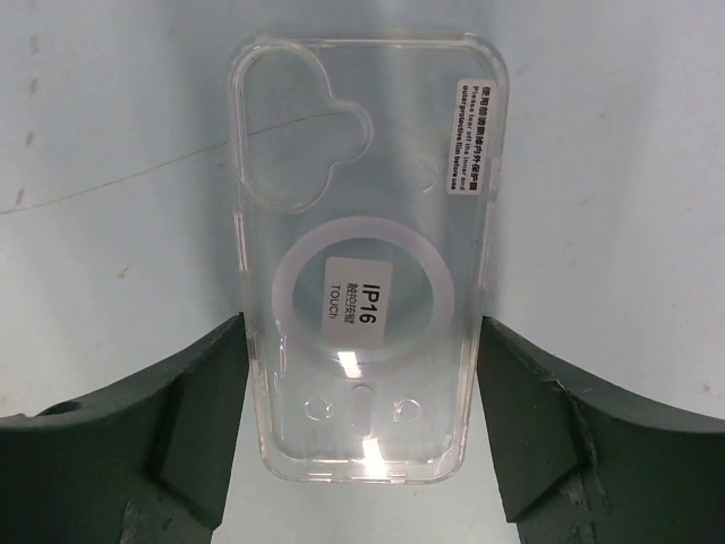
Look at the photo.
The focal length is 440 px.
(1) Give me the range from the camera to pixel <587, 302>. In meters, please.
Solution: 0.143 m.
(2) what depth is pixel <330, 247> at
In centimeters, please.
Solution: 13.4 cm.
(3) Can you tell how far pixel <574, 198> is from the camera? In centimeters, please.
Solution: 13.1 cm.
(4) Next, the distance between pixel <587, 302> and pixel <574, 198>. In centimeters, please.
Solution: 3.5 cm.
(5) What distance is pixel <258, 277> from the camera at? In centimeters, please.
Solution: 14.1 cm.
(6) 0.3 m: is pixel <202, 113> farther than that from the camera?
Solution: No.
